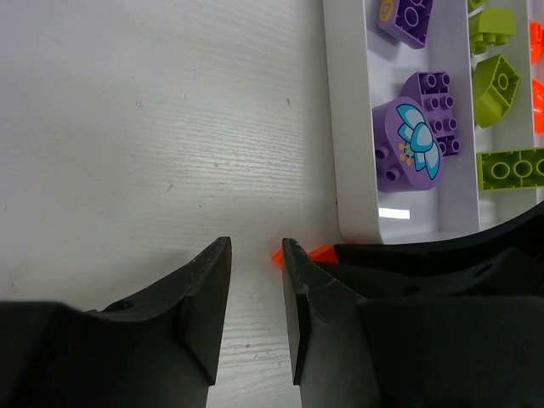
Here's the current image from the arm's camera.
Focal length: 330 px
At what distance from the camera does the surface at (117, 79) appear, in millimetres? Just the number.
167

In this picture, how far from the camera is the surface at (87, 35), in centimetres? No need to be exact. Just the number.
16

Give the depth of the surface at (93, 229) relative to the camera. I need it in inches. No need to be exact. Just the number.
6

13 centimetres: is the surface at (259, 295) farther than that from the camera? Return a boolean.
true

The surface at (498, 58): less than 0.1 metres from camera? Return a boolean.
false

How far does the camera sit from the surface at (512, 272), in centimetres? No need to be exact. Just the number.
11

